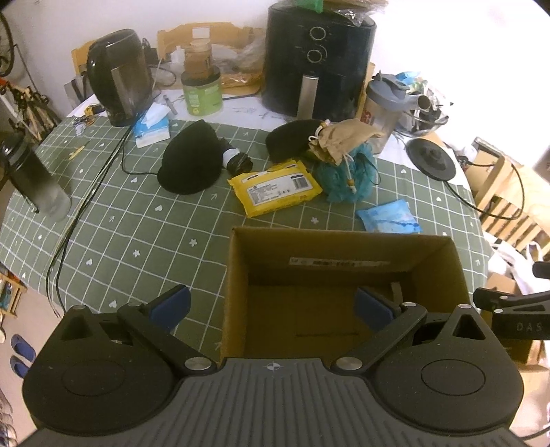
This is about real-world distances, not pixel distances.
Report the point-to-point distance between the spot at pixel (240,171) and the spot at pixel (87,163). Best guess: 406 millimeters.
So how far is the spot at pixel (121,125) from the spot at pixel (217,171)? My estimate is 371 millimeters.
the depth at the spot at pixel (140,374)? That's 49 millimeters.
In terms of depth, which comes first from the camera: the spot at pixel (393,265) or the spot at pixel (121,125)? That would be the spot at pixel (393,265).
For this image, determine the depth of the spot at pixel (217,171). That's 451 millimeters.
